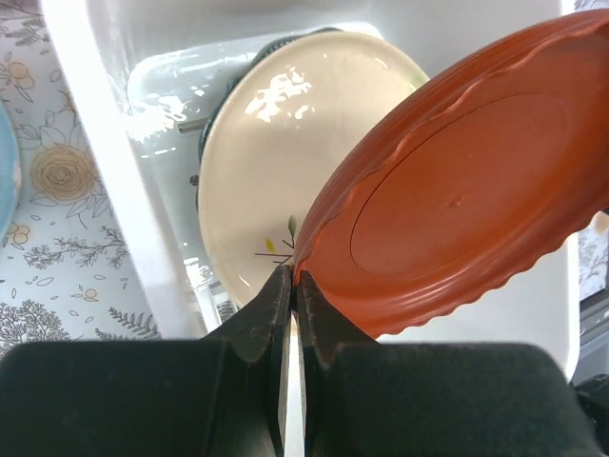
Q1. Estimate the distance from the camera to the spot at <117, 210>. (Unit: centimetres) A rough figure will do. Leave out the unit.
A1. 14

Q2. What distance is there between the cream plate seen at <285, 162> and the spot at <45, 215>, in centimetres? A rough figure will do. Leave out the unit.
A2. 18

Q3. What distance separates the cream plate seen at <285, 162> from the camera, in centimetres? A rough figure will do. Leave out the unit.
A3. 24

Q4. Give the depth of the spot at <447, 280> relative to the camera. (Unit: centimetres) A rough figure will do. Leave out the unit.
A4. 21

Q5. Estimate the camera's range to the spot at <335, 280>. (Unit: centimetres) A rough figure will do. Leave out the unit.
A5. 17

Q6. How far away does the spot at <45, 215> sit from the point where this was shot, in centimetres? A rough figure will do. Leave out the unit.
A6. 27

